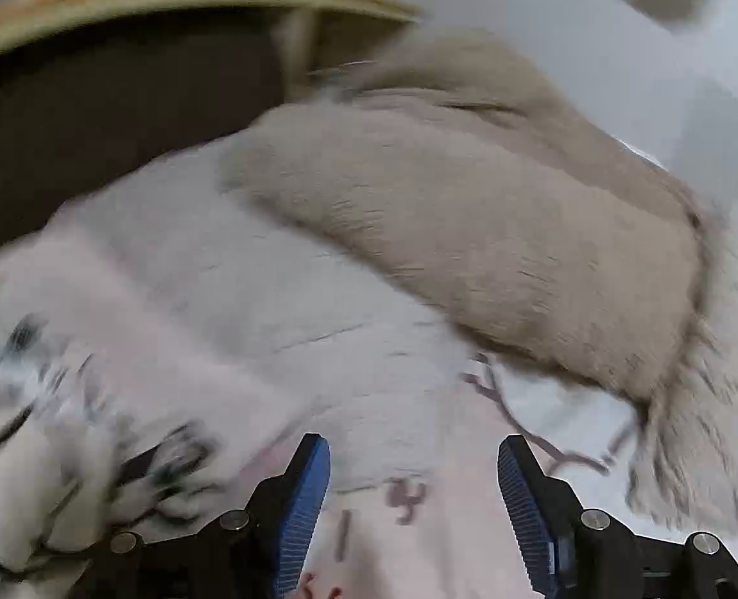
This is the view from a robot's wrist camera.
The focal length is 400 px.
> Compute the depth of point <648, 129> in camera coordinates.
Around 55.5 cm
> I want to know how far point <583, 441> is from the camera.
Around 31.4 cm
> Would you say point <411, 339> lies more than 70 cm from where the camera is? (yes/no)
No
